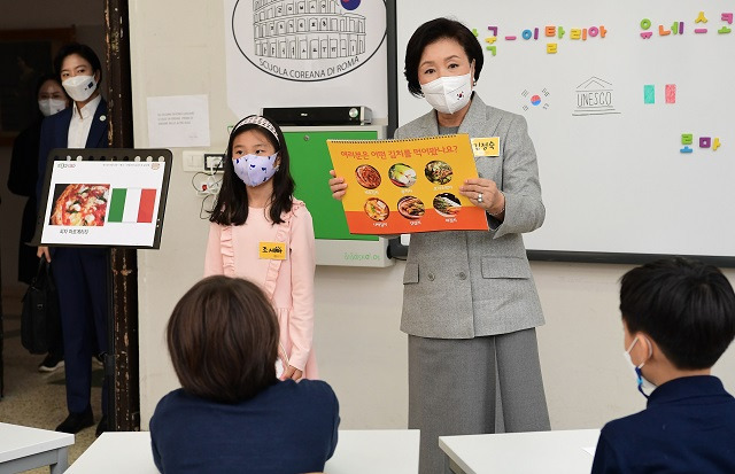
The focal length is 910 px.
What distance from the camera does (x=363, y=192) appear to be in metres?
2.70

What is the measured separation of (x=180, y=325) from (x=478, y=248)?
121 cm

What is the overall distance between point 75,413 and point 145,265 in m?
0.84

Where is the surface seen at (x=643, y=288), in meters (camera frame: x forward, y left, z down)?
(1.64, -0.50, 0.09)

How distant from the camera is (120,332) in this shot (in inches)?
174

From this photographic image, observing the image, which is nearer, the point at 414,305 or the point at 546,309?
the point at 414,305

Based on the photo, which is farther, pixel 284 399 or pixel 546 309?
pixel 546 309

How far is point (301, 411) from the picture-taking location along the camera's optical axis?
170cm

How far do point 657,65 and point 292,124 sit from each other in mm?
1529

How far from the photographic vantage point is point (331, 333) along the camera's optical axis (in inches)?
163

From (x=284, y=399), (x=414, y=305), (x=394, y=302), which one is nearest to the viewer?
(x=284, y=399)

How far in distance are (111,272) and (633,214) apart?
7.07ft

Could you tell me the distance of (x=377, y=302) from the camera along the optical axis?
4.05 meters

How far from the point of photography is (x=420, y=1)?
3793 mm

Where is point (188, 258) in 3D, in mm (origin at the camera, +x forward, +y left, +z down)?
(4297, 841, 103)

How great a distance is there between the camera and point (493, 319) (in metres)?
2.65

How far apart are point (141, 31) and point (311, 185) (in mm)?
1139

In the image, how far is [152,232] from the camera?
3275 mm

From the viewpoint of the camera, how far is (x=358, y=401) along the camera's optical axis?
4133 mm

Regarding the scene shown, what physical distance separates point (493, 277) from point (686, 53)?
142 centimetres

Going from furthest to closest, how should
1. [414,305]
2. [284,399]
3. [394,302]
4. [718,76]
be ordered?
[394,302] → [718,76] → [414,305] → [284,399]

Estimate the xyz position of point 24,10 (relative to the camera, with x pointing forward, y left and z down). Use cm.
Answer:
(754, 283, -187)

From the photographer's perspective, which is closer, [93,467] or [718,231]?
[93,467]
